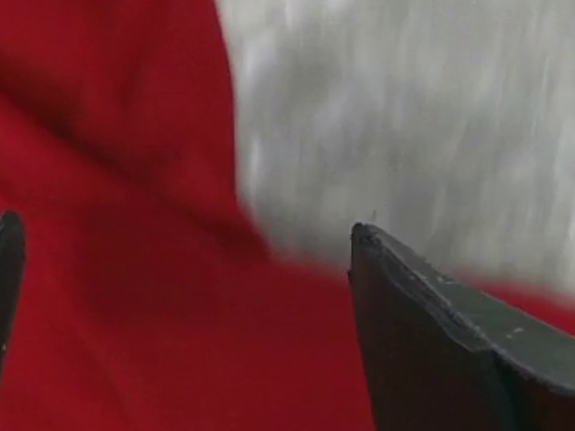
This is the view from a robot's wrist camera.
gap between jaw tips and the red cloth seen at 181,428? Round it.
12 centimetres
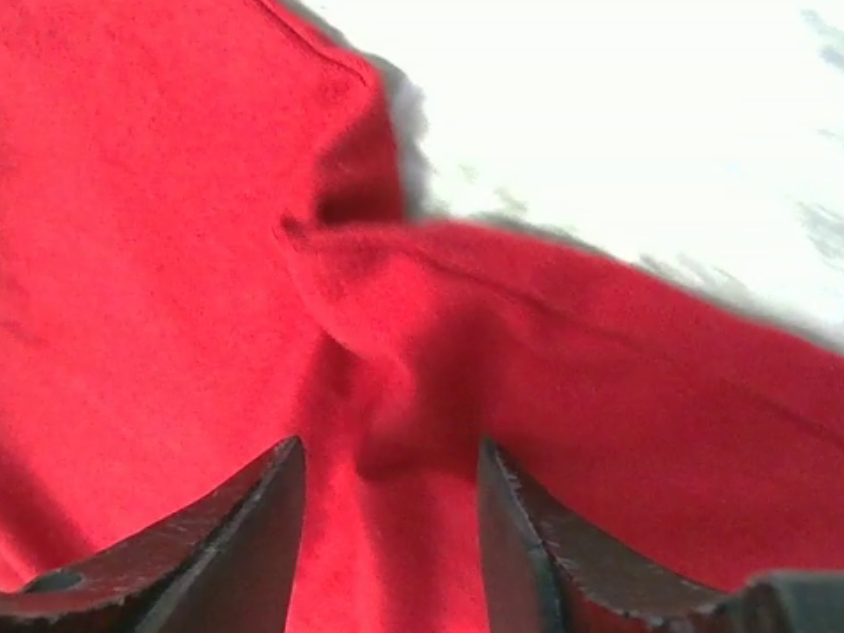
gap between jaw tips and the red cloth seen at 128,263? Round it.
8 centimetres
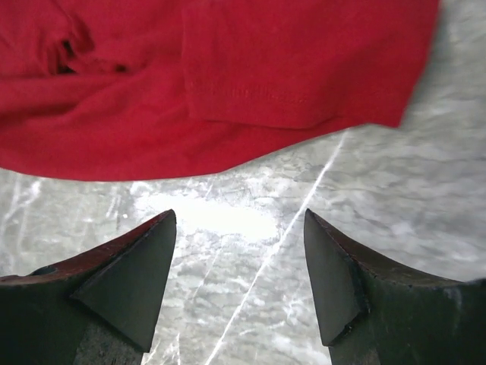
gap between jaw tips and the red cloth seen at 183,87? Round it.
14 centimetres
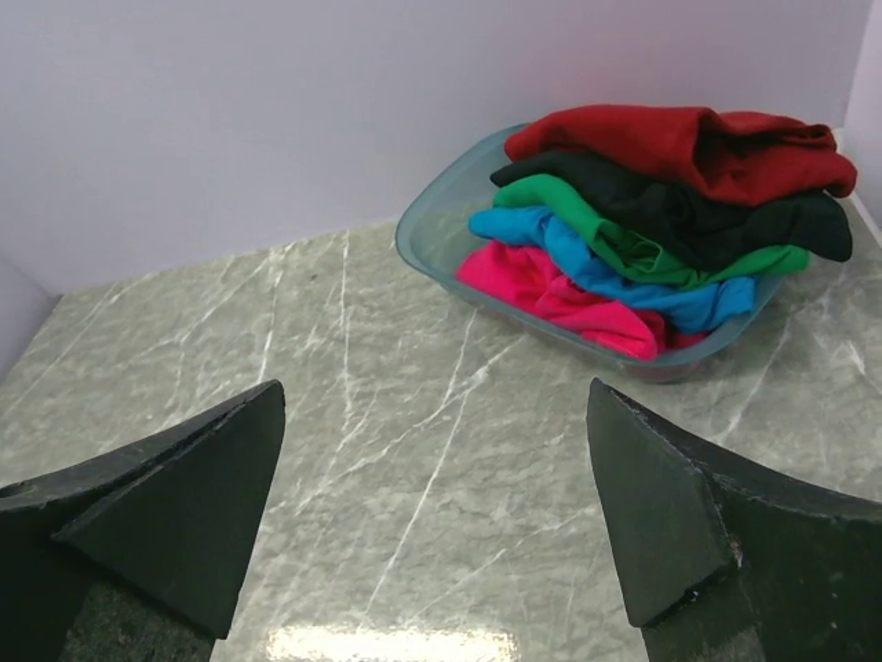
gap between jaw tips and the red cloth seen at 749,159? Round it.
39 centimetres
